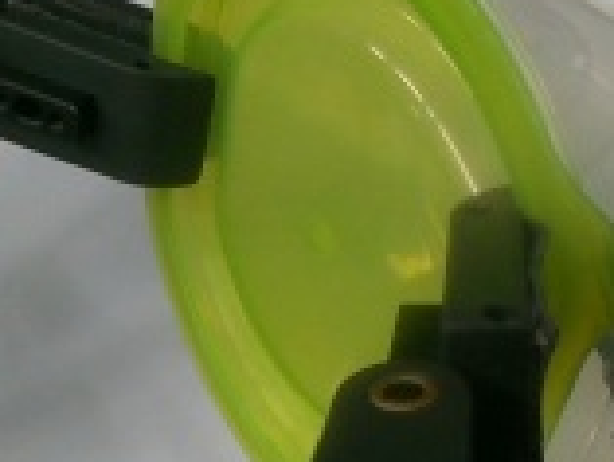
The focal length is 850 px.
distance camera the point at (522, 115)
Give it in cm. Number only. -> 9.4
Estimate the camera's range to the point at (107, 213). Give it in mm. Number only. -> 330
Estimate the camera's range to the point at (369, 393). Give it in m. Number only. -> 0.069
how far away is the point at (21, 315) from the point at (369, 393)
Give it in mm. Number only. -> 270
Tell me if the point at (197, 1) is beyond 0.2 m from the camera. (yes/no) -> no
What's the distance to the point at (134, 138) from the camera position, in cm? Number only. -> 16.0
